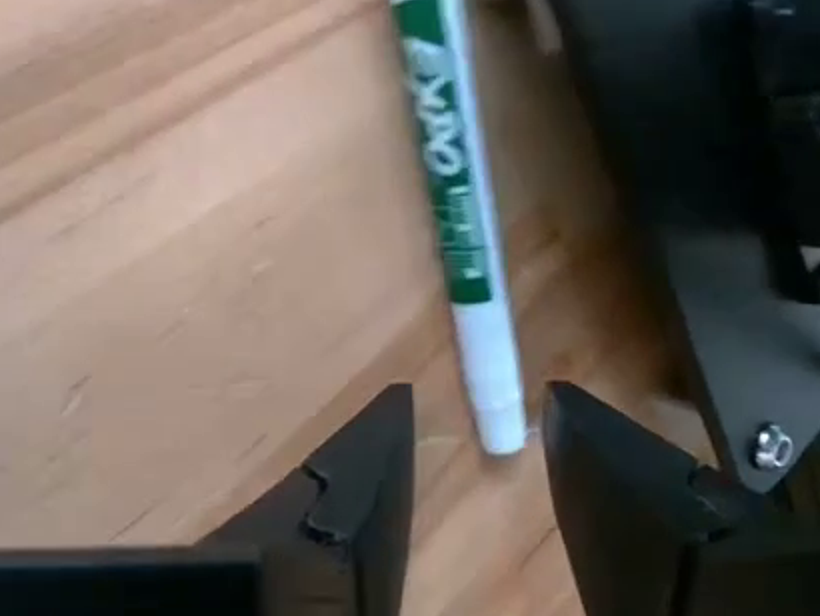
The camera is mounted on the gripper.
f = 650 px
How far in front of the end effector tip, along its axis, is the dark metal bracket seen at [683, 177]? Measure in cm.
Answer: 2.3
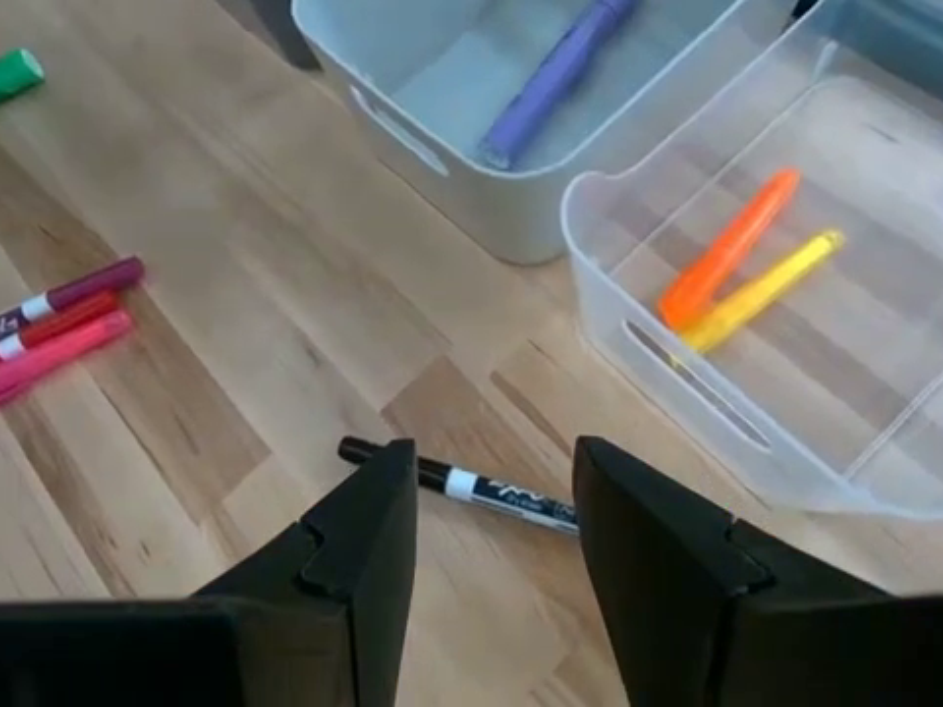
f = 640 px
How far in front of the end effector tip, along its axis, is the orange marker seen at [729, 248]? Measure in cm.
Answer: 16.3
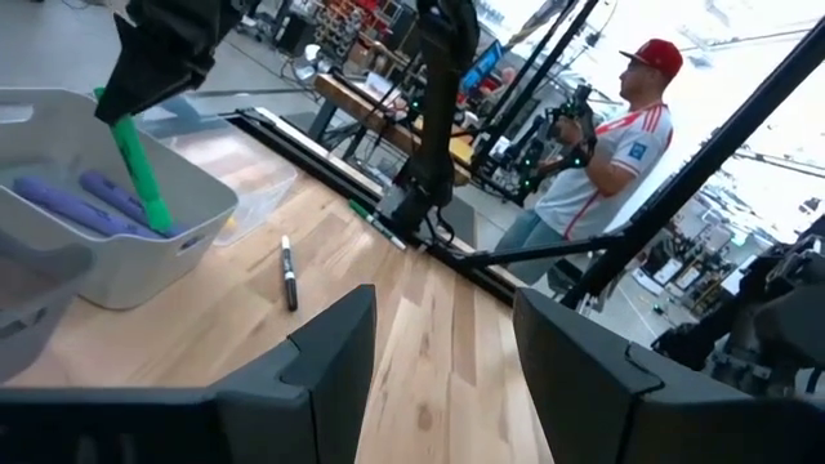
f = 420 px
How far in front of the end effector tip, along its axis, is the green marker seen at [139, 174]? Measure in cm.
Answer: 26.6
